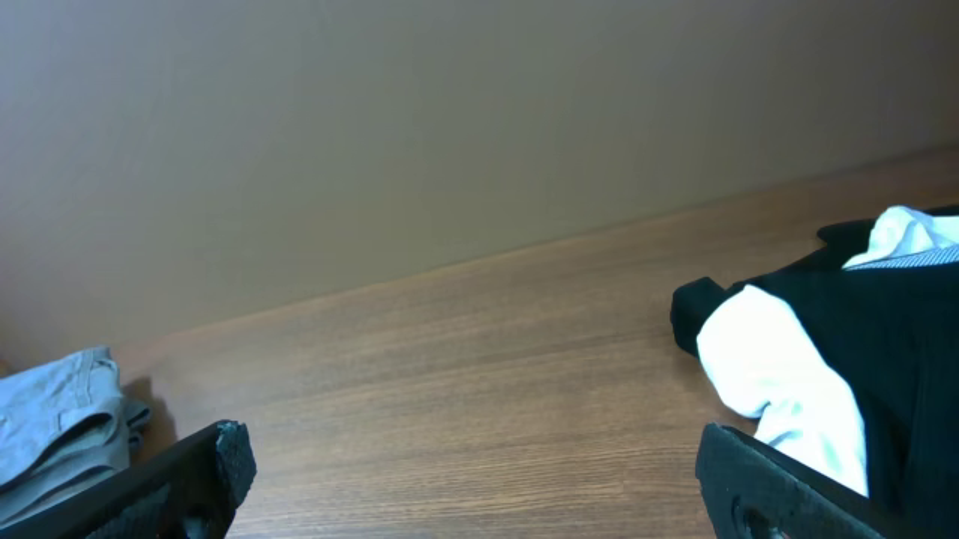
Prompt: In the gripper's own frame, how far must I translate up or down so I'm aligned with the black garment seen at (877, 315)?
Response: Down 0.091 m.

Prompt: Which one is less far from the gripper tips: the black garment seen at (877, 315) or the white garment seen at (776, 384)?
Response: The white garment.

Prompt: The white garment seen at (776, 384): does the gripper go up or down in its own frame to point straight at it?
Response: Down.

